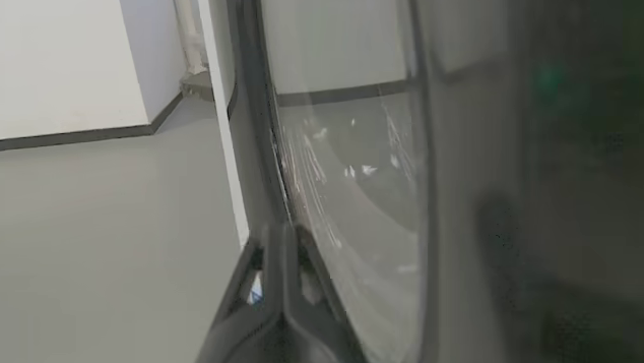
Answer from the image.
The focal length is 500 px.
Question: which is deeper the point at (107, 114) or the point at (46, 282)
Answer: The point at (107, 114) is the more distant one.

Question: Check which of the point at (113, 274) and the point at (121, 102) is farther from the camera.
Answer: It would be the point at (121, 102).

Question: how far away is the point at (40, 316) from the camera in this shot
In millimetres, please.
Answer: Roughly 796 mm from the viewpoint.

Question: I want to know how far the point at (46, 282) is from the point at (113, 274). In millimetres, please.
Answer: Somewhere around 130 mm.

Question: Report the depth value at the point at (100, 299). In millimetres, please.
Answer: Close to 819 mm.

Question: Tell me the distance between the point at (121, 102) and the point at (107, 114). In millimetres, please.
Answer: They're about 59 mm apart.

